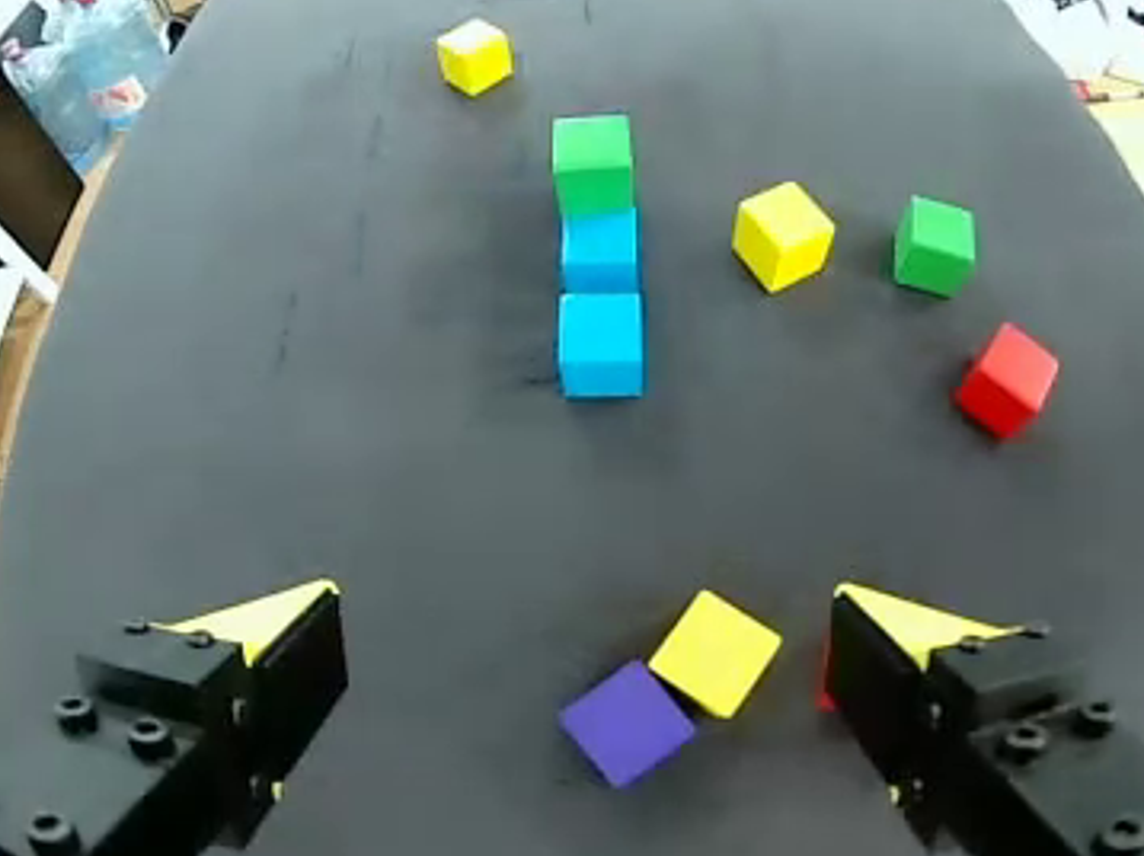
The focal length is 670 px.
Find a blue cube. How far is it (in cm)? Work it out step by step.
Pixel: (599, 321)
Endpoints: (602, 295), (602, 397)
Size in the image = 397 - 295 = 102 px
Actual size ~ 3.9 cm
Depth = focal length * actual size / size in the image = 670 * 3.9 / 102 = 25.6 cm
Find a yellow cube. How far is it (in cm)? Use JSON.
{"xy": [720, 646], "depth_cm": 18.7}
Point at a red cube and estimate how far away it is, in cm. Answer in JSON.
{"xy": [1004, 391], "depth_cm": 22.4}
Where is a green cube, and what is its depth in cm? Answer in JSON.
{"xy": [941, 237], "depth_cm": 26.0}
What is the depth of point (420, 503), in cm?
24.8
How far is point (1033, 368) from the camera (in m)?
0.225
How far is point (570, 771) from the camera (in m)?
0.195
